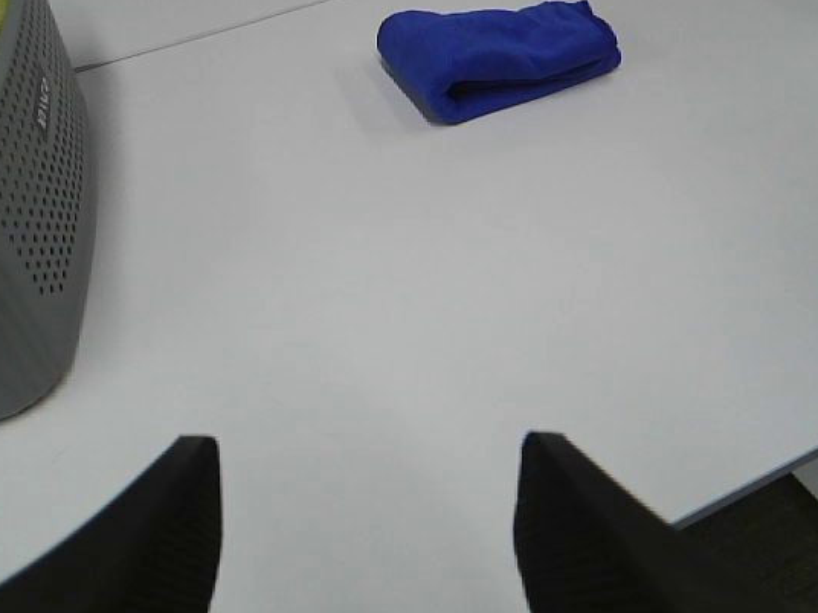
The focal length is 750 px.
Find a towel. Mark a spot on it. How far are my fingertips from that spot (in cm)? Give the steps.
Where the fingertips would meet: at (366, 487), depth: about 12.1 cm
Towel: at (469, 64), depth: about 56.2 cm
Ahead = object depth - fingertip depth = 56.2 - 12.1 = 44.1 cm
Right of the fingertips: about 7.6 cm
Down from the fingertips: about -19.9 cm
Distance = sqrt(ahead^2 + right^2 + down^2) = sqrt(44.1^2 + 7.6^2 + (-19.9)^2) = 49.0 cm
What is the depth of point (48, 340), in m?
0.423
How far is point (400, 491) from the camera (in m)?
0.388
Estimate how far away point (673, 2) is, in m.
0.681
